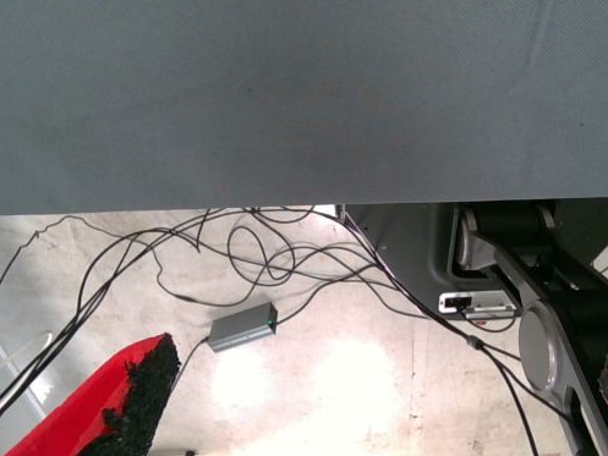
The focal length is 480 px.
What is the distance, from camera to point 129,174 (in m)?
0.245

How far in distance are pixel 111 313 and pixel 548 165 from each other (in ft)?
4.990

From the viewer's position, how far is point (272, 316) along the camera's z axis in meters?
1.441

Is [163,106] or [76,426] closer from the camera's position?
[76,426]

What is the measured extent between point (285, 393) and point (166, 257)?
687 mm

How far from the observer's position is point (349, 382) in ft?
5.478

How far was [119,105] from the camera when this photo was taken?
0.740 feet

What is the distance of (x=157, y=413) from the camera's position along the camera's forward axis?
0.292 ft

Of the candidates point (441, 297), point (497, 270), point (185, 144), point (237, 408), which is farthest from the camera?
point (237, 408)

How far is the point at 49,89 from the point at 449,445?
2051mm

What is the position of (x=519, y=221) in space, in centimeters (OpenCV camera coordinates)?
(39.8, -1.2, 84.8)

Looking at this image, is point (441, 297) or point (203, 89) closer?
point (203, 89)

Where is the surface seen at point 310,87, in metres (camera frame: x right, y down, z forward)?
(0.003, -0.063, 0.217)

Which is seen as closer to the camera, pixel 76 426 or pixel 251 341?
pixel 76 426

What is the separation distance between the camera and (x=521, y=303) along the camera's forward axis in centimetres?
68.4

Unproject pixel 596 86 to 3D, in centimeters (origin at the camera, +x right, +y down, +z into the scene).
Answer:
(13.5, -6.6, 20.9)

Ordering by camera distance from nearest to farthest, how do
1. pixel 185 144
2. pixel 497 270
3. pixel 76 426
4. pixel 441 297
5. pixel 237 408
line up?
1. pixel 76 426
2. pixel 185 144
3. pixel 497 270
4. pixel 441 297
5. pixel 237 408

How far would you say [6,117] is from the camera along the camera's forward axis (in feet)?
0.760

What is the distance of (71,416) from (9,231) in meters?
1.513

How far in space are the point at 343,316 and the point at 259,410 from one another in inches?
22.68

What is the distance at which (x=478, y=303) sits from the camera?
1022mm

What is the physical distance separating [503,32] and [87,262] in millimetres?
1418

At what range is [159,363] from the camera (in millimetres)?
90
